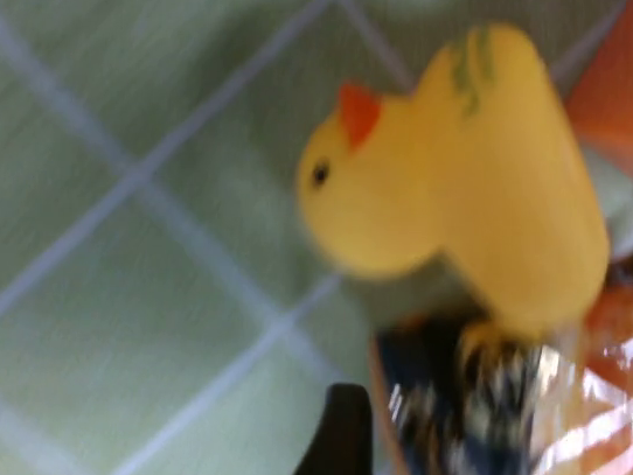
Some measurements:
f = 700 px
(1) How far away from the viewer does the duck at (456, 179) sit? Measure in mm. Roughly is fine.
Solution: 113 millimeters or so.
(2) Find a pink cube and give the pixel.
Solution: No pink cube in view, so I can't say.
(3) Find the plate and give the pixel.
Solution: The camera can't see the plate from here.
